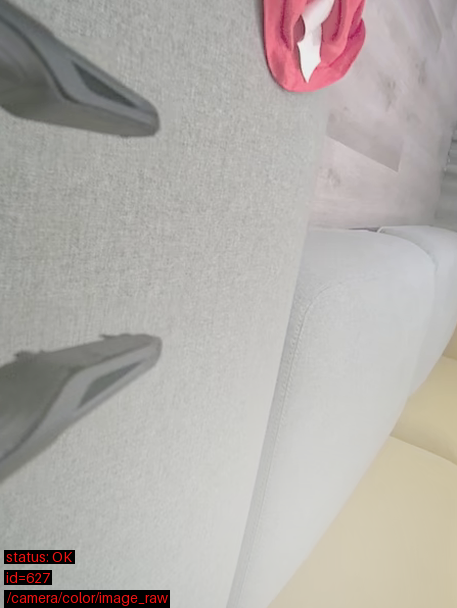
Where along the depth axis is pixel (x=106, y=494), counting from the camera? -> 27.9 cm
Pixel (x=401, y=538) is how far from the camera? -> 120.2 cm
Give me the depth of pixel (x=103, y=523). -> 28.4 cm
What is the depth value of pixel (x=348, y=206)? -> 180.9 cm
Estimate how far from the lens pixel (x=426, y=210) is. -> 319.4 cm
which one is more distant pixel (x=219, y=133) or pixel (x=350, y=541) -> pixel (x=350, y=541)
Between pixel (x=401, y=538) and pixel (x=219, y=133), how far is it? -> 117.5 cm
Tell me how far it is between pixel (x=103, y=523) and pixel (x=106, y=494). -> 1.8 cm
